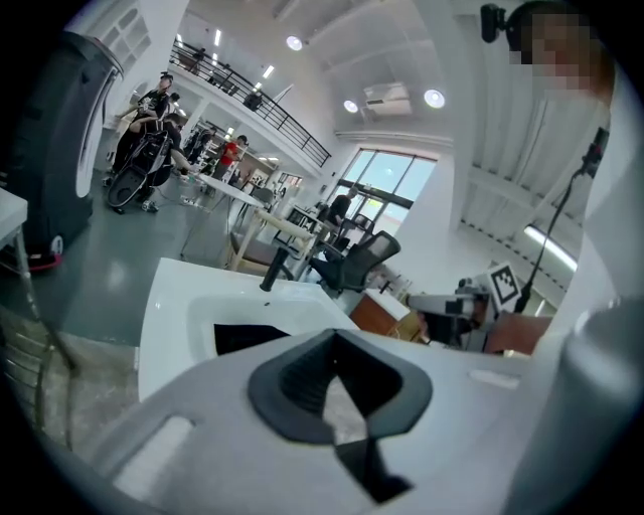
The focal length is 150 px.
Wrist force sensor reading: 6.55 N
### Guess how far the spot near x=248, y=337 is from the lens.
About 0.42 metres

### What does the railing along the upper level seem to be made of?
The railing seems to be made of dark metal bars.

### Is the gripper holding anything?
No, the gripper doesn't appear to be holding anything.

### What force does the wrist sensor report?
The wrist sensor reports a force of 6.55 N.

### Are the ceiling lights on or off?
The ceiling lights are on.

